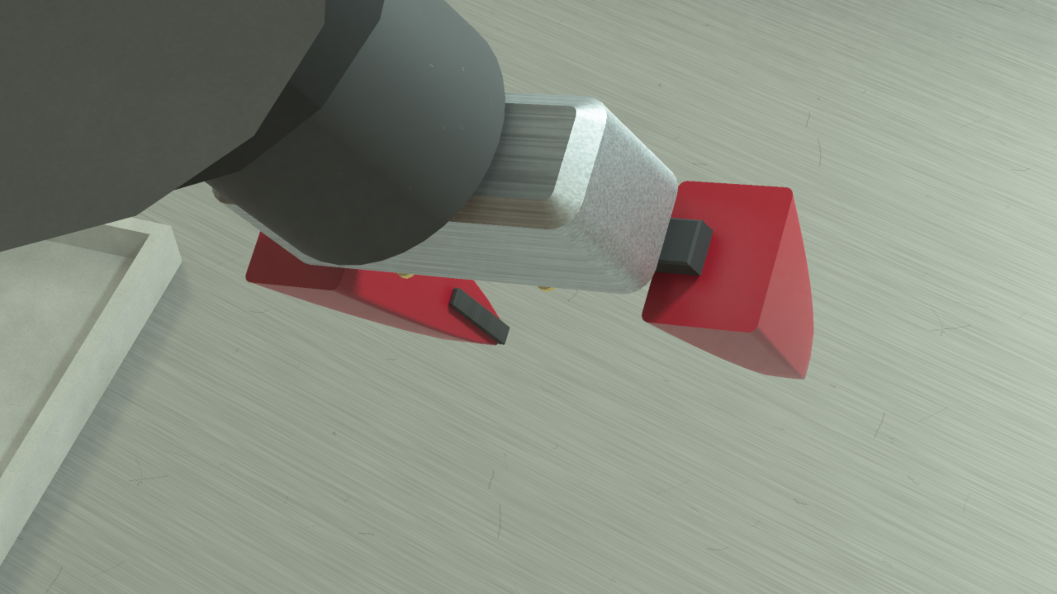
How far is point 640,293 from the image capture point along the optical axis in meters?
0.97

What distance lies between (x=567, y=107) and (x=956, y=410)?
1.593 ft

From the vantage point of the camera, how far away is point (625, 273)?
47.4 centimetres

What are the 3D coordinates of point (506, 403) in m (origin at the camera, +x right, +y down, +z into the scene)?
(-0.008, 0.040, 0.942)

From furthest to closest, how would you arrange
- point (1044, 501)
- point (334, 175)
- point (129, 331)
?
point (129, 331) → point (1044, 501) → point (334, 175)

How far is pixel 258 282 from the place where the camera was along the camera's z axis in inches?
21.26

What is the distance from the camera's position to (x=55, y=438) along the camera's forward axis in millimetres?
939

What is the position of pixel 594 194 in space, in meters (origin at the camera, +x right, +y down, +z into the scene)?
(0.012, -0.019, 0.458)

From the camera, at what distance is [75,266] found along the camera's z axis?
39.73 inches

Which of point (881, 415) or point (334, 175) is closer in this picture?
point (334, 175)

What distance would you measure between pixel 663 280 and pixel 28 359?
0.54 m

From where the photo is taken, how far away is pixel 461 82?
0.45 metres

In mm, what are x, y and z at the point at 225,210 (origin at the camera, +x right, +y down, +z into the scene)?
(-122, -35, 1025)

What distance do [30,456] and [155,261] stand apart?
0.336 feet

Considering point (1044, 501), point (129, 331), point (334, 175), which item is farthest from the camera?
point (129, 331)

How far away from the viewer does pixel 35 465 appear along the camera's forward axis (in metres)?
0.93

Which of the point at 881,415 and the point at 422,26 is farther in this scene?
the point at 881,415

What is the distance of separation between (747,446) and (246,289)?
0.21 metres

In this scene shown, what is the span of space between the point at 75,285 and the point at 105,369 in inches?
2.07

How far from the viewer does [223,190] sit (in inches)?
17.58

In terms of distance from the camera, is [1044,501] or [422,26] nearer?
[422,26]

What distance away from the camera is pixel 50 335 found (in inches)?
38.82

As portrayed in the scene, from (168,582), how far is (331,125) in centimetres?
50.3
